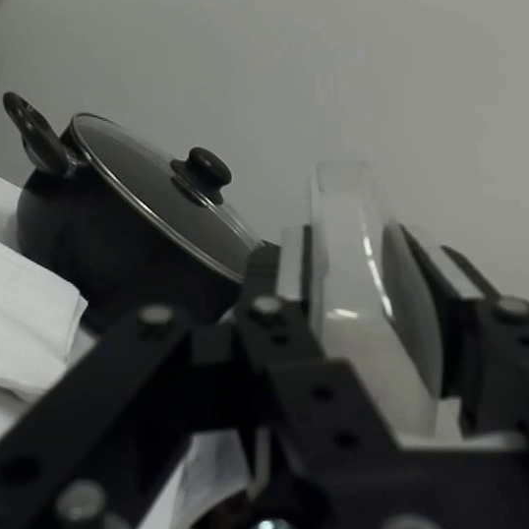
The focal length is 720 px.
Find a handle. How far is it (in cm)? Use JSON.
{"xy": [46, 150], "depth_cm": 52.9}
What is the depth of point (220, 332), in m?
0.129
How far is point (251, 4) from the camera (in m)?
1.029
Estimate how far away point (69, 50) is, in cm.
118.1
